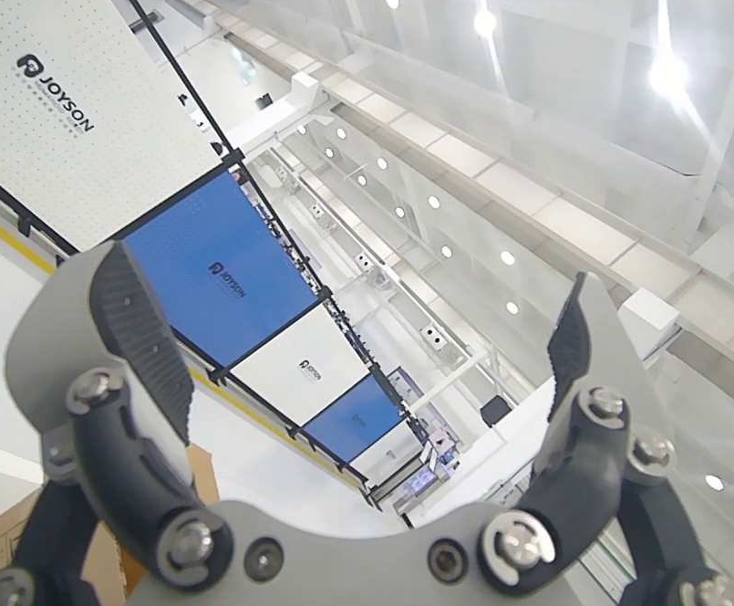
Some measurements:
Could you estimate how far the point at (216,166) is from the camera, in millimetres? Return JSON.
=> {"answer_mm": 2439}
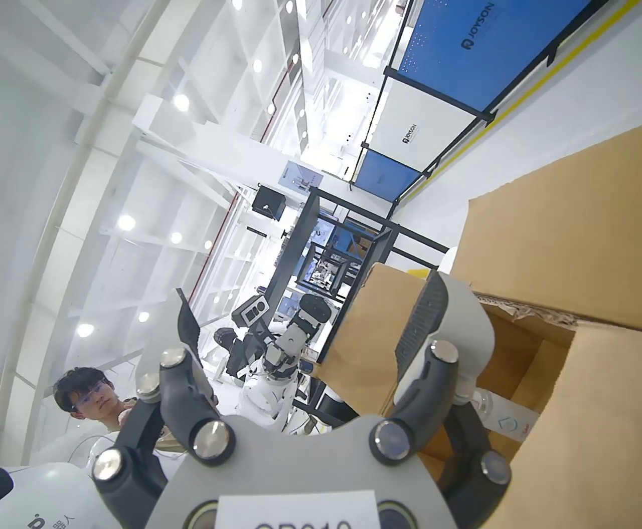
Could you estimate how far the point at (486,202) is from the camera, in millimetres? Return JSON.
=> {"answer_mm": 269}
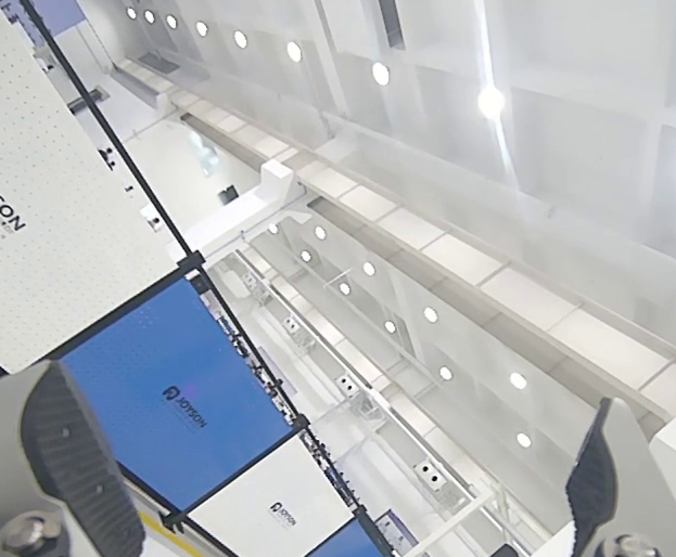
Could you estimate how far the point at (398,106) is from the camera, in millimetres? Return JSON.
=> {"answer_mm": 12132}
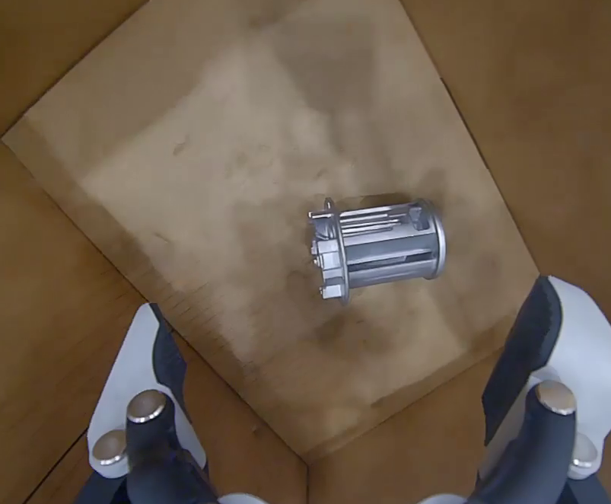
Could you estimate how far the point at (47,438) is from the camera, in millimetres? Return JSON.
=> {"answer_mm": 144}
